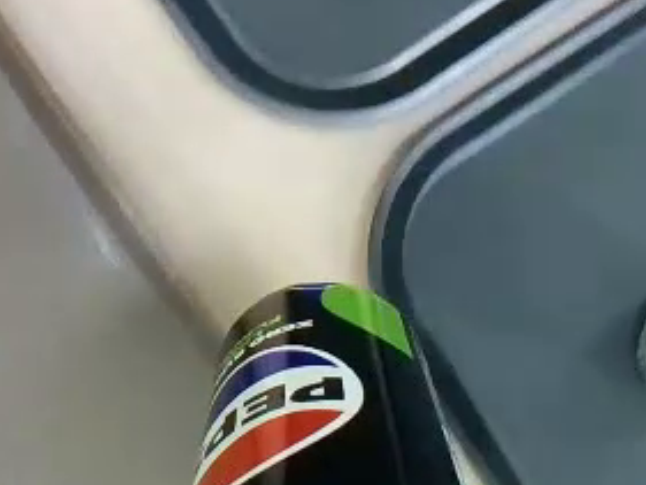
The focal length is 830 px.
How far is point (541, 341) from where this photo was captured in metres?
0.325

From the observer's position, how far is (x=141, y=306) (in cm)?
31.6

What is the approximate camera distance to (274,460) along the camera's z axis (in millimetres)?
122

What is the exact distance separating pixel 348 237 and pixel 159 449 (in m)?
0.115

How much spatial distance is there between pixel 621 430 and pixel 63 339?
23.5 centimetres

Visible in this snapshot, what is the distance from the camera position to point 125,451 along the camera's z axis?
1.074ft

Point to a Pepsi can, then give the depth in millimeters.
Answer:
(320, 481), 115 millimeters

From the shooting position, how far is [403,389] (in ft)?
0.487

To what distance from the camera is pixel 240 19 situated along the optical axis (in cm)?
29.6

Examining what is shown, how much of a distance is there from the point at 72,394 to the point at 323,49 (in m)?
0.167

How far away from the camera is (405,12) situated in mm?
298

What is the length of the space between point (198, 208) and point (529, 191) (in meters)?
0.126

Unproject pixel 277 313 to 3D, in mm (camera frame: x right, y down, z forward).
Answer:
(-10, 15, 175)

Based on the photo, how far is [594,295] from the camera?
0.322m

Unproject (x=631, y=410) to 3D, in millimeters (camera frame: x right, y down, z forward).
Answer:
(132, 69, 333)
